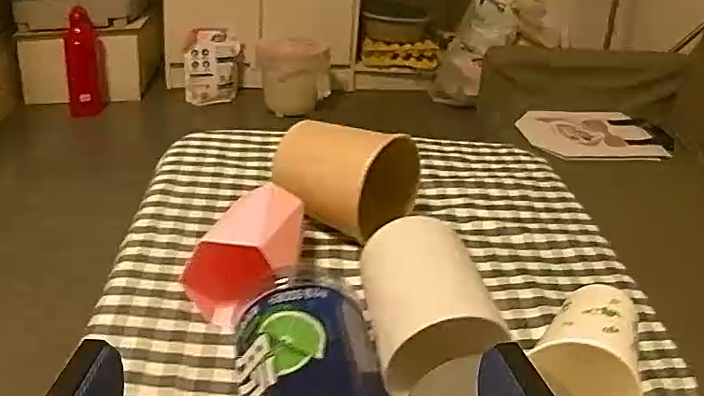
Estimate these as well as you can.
From the image, the width of the brown paper cup @ (x=344, y=177) is estimated at 7.7 cm.
The longest side of the brown paper cup @ (x=344, y=177) is approximately 11.7 cm.
Along the camera's viewing axis, the brown paper cup @ (x=344, y=177) is 39.7 cm out.
